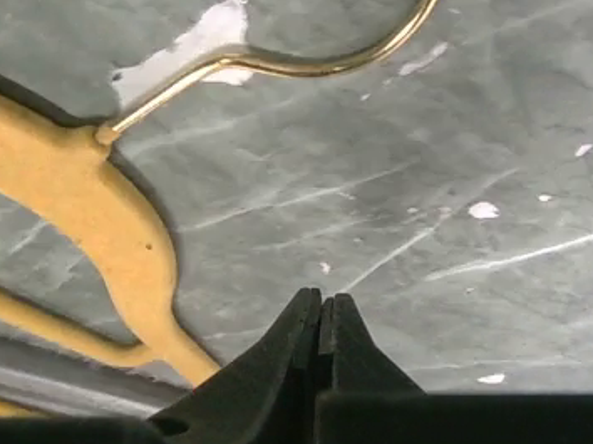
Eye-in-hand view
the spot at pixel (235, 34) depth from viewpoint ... 12.3cm
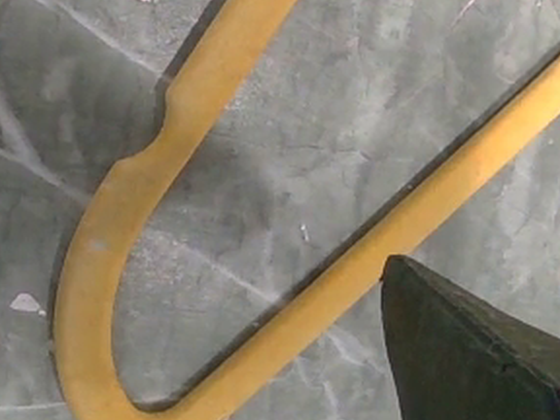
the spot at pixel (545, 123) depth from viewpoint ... 20.2cm
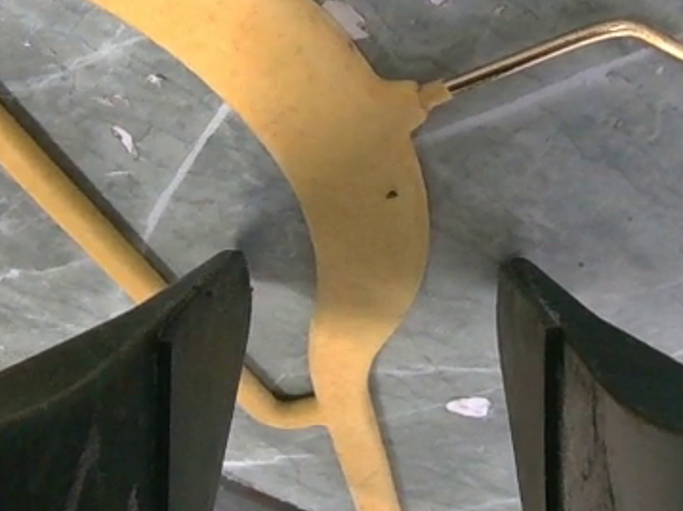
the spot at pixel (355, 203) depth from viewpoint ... 13.7cm
